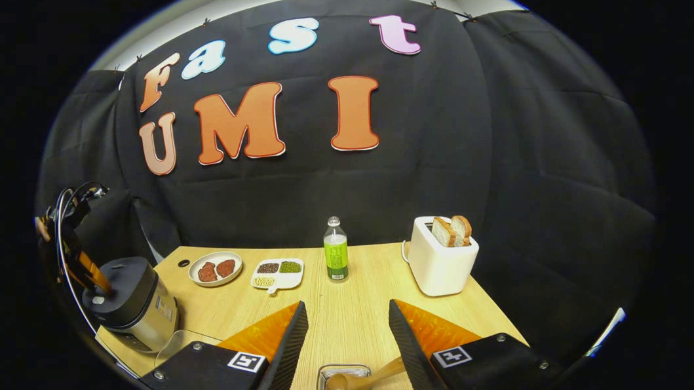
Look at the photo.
1. Estimate how far from the lens the white toaster located at <442, 255> is.
about 15.6 inches
2. Which is nearest the camera out of pixel <489, 183> and the green bottle located at <334, 250>?
the green bottle located at <334, 250>
3. Range to pixel <381, 195>?
about 29.4 inches
4. Which lies at a shorter distance from the camera: pixel <357, 117> or pixel <407, 284>?
pixel <407, 284>
